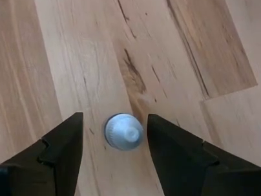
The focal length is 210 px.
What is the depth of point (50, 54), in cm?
13.8
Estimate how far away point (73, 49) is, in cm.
13.9
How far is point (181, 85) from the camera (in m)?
0.138
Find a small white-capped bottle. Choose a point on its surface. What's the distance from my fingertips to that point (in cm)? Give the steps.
Where the fingertips would meet: pixel (119, 124), depth ≈ 11.0 cm
Small white-capped bottle: pixel (124, 132), depth ≈ 9.9 cm
Ahead = object depth − fingertip depth = 9.9 − 11.0 = -1.1 cm
Right of the fingertips ≈ 0.1 cm
Down from the fingertips ≈ 0.2 cm
Total distance = √(ahead² + right² + down²) = √((-1.1)² + 0.1² + 0.2²) = 1.1 cm
